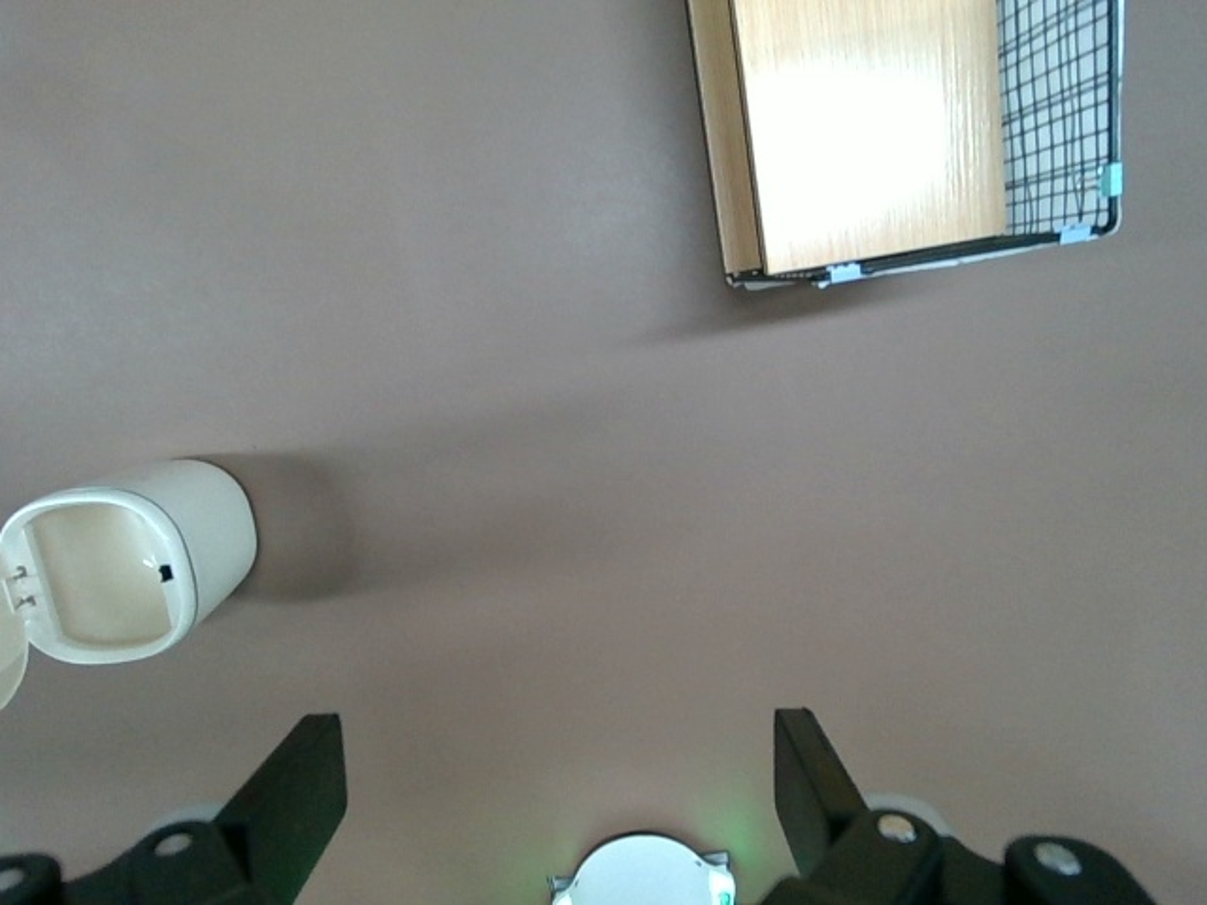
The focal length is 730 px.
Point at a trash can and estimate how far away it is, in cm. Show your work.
Location: (115, 564)
Edge pixels: (84, 485), (142, 656)
Size in pixels = √((142 − 84)² + (656 − 485)²) = 181 px
Real size ≈ 13.1 cm
Depth = focal length × real size ÷ size in pixels = 730 × 13.1 ÷ 181 = 52.8 cm
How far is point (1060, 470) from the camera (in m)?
0.66
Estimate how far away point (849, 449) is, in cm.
65.2
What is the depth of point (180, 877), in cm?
8.7
